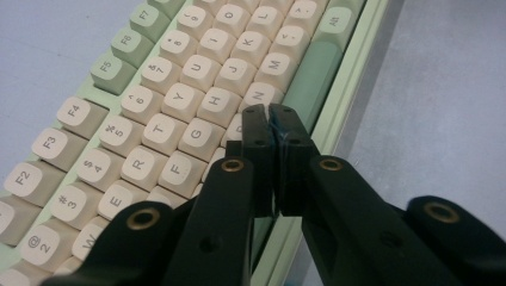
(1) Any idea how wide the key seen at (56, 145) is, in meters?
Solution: Close to 0.020 m.
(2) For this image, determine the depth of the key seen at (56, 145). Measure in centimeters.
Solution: Maybe 12.4 cm.
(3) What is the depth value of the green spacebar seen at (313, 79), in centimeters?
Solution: 12.3 cm from the camera.
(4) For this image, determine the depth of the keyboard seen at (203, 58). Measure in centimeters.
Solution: It's 13.6 cm away.
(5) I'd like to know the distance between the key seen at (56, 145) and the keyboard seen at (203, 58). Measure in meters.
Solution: I'd say 0.083 m.
